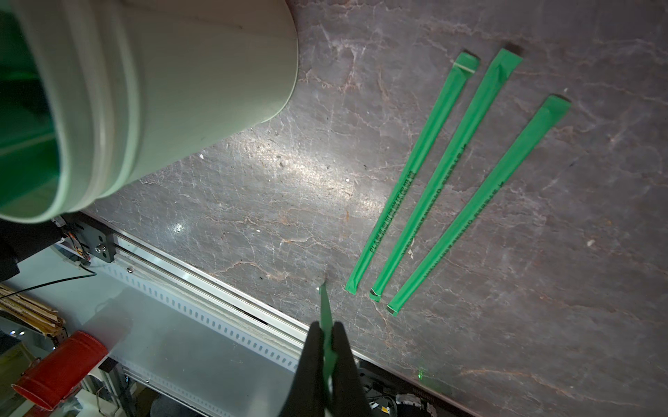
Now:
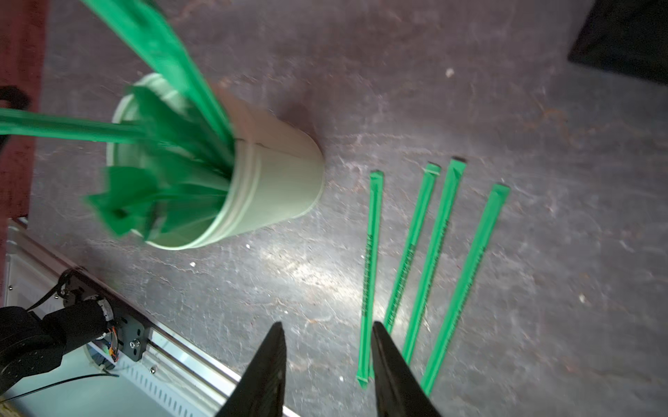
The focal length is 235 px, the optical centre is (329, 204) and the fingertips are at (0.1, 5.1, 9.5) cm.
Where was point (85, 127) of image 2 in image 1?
out of view
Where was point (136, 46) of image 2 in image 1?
out of view
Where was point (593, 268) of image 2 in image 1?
[622, 214]
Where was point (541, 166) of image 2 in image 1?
[634, 71]
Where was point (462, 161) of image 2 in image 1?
[517, 53]
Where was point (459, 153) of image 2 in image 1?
[516, 36]
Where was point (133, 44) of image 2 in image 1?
out of view
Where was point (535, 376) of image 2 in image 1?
[505, 301]
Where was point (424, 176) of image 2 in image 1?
[450, 74]
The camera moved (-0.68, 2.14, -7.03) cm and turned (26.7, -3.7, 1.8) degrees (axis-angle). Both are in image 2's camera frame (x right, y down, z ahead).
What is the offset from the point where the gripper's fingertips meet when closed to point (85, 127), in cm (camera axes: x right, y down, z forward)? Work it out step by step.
Match in image 1: out of view, so can't triangulate
Depth ≈ 11.9 cm
Right of the camera ≈ -12.5 cm
Down from the camera ≈ -3.7 cm
From the fingertips = (right, down, depth) - fingertips = (-12.5, -3.7, 11.9) - (0.1, 5.1, 9.5) = (-12.6, -8.8, 2.4) cm
Between the fingers? no
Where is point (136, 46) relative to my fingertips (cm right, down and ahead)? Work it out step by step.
Match in image 1: out of view, so can't triangulate
Depth ≈ 9.6 cm
Right of the camera ≈ -8.0 cm
Down from the camera ≈ -6.1 cm
From the fingertips = (right, down, depth) - fingertips = (-8.0, -6.1, 9.6) - (0.1, 5.1, 9.5) = (-8.1, -11.2, 0.1) cm
Between the fingers? no
